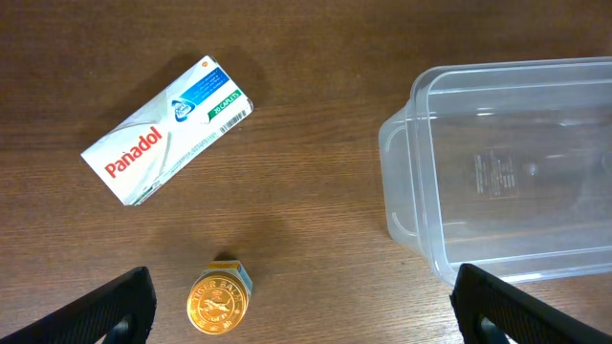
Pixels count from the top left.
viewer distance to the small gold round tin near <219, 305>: 20.3 centimeters
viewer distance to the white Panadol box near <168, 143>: 22.9 centimeters
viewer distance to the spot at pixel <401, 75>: 28.7 centimeters
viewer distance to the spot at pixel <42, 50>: 25.2 centimeters
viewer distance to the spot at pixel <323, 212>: 27.0 centimeters
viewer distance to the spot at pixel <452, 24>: 29.8 centimeters
